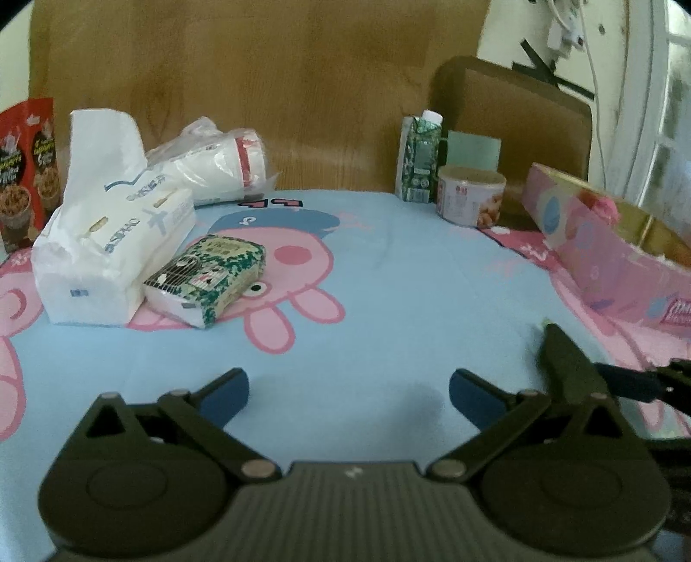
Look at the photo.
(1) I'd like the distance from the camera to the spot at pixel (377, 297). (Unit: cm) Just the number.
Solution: 22.0
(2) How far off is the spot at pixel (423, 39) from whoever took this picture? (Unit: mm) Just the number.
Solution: 350
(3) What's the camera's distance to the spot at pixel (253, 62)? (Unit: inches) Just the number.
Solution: 13.3
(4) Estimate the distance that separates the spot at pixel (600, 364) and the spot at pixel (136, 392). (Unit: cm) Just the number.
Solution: 27.0
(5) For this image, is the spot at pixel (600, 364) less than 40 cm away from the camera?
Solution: Yes
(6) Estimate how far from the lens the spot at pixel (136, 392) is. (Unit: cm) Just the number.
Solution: 13.3
